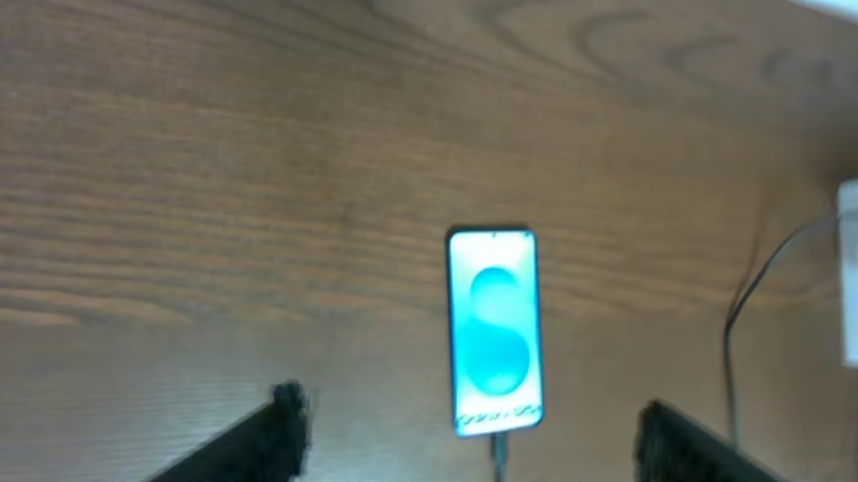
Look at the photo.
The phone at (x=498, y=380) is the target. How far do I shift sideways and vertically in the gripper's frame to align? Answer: 22 mm to the right and 175 mm down
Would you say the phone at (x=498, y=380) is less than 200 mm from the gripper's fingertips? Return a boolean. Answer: False
